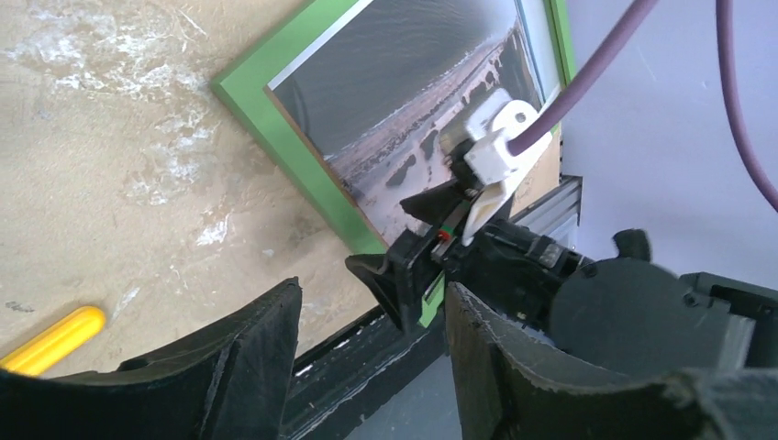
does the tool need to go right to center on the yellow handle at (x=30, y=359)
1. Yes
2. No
2
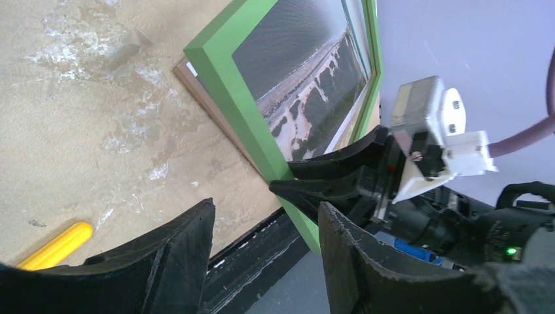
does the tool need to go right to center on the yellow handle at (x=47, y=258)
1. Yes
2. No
2
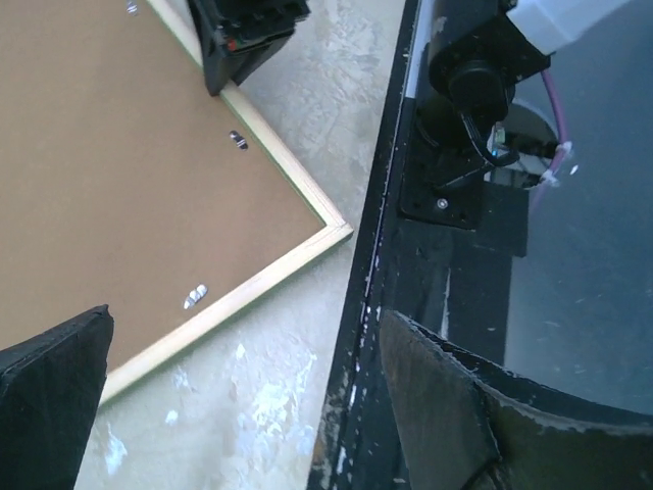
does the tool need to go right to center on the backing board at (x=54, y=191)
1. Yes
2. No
2
